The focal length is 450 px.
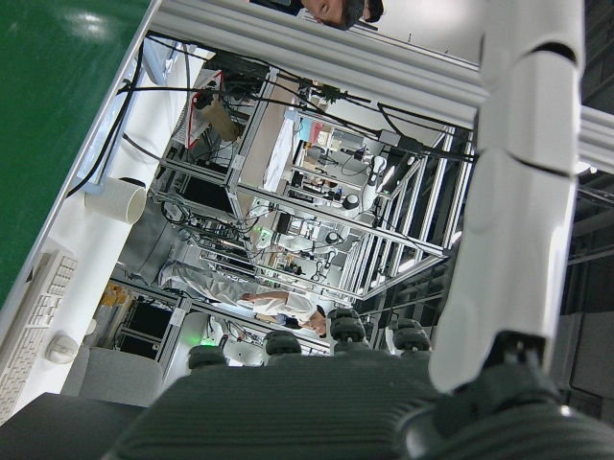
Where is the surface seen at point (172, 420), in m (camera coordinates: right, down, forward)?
(-0.032, 0.044, 0.104)

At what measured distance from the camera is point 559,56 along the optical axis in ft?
0.36

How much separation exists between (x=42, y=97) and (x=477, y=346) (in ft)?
0.99

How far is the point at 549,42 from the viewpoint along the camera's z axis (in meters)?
0.11

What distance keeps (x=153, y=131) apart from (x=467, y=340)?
121.0 centimetres

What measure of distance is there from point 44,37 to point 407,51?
41.8 cm

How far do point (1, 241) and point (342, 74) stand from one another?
0.42 metres

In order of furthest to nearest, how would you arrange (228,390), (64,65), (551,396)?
(64,65), (228,390), (551,396)

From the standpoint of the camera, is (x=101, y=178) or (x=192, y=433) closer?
(x=192, y=433)

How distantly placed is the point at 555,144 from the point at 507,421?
0.06 meters

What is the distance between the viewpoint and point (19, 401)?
864 mm

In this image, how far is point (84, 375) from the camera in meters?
1.34

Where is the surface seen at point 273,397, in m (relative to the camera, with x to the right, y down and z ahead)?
(-0.009, 0.041, 0.112)

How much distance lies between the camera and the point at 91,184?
0.87 meters

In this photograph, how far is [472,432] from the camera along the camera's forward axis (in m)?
0.09

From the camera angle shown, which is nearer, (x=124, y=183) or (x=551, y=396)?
(x=551, y=396)

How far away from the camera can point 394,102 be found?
568 millimetres

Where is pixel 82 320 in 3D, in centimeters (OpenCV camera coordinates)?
(-53.3, 20.6, 104.8)

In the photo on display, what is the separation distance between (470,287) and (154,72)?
0.96 m

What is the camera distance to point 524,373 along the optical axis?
92mm

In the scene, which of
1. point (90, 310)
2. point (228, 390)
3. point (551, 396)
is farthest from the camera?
point (90, 310)

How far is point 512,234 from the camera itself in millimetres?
100

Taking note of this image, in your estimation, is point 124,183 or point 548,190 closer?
point 548,190
